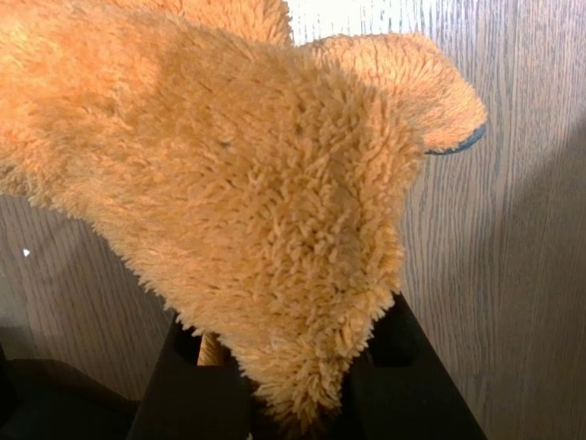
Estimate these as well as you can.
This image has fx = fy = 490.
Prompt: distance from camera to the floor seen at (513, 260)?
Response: 0.502 m

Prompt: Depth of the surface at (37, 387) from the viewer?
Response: 0.484 m

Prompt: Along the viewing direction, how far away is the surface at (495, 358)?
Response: 0.550 m

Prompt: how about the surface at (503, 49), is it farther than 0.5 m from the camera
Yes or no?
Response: No

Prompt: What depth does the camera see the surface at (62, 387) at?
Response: 0.509 m

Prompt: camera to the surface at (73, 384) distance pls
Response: 0.508 m

